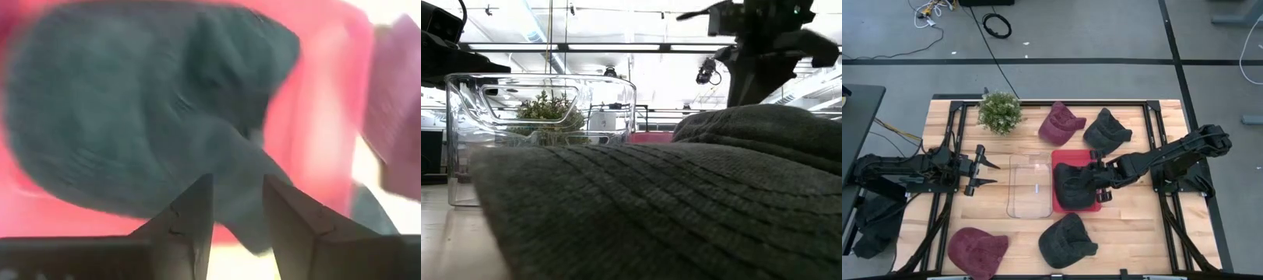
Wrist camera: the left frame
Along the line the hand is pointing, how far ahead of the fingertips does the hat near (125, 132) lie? Roughly 7.8 centimetres.
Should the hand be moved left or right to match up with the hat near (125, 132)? Left!
